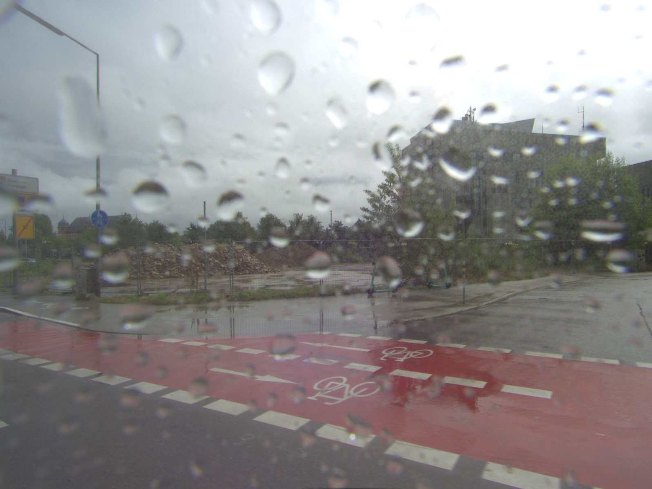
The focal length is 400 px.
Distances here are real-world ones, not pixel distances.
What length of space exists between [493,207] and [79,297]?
73679 millimetres

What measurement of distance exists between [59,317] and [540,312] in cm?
1263

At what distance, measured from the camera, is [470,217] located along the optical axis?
12.1 metres

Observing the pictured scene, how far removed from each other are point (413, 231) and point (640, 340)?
11731mm

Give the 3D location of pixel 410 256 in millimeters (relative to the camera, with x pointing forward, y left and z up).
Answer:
(17995, -3891, -500)

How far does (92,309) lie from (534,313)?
1229cm

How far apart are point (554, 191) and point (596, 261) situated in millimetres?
6169

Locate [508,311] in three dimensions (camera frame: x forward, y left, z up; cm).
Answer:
(1019, -479, -170)

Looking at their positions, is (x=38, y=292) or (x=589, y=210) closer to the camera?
(x=38, y=292)

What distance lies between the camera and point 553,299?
1289cm

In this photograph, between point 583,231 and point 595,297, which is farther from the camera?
point 583,231

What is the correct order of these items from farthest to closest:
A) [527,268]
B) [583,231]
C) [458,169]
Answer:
[458,169] > [583,231] > [527,268]

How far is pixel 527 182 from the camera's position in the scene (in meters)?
76.5

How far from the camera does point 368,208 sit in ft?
60.3

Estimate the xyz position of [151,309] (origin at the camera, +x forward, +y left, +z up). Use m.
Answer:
(12.03, 5.09, -1.84)

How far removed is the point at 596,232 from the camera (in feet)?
87.7

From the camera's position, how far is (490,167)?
246ft

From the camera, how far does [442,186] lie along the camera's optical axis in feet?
241

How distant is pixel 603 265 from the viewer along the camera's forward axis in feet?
81.5

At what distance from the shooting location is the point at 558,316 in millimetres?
9183

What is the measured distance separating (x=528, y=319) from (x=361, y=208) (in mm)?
10365

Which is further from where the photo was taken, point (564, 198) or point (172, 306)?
point (564, 198)

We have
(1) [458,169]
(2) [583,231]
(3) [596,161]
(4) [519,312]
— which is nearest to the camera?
(4) [519,312]
